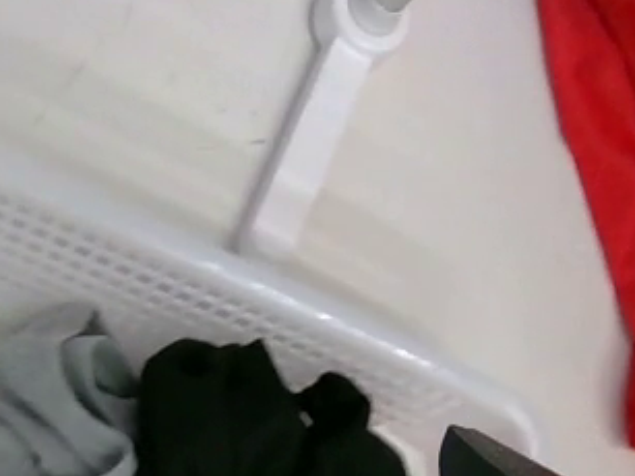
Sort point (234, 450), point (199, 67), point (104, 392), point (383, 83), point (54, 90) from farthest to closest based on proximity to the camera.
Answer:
1. point (383, 83)
2. point (199, 67)
3. point (54, 90)
4. point (104, 392)
5. point (234, 450)

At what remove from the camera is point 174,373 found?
363 millimetres

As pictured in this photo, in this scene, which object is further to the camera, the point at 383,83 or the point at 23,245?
the point at 383,83

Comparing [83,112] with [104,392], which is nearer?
[104,392]

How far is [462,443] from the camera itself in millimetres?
140

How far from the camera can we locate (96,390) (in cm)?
36.4

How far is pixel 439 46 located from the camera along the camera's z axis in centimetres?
59.0

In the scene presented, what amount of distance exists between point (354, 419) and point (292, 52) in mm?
259

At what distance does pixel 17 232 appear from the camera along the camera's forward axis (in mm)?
362

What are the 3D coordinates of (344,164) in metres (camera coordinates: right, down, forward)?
(0.016, -0.045, 0.534)

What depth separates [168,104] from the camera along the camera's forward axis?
1.625 ft

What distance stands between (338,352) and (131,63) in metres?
0.223

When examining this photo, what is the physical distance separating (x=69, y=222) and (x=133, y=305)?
0.065 m

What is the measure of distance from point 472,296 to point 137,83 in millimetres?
253

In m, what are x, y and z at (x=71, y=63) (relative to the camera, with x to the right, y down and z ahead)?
(-0.145, -0.102, 0.477)

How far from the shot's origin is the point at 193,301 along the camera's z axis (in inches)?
15.06

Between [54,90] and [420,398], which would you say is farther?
[54,90]

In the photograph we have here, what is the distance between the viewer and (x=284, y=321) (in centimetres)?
38.4

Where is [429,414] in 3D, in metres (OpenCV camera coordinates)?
(0.058, 0.093, 0.427)

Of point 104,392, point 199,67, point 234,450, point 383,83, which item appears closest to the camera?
point 234,450

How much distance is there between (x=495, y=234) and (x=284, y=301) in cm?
23.6

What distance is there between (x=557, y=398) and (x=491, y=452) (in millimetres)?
451

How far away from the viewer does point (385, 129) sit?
55.4cm
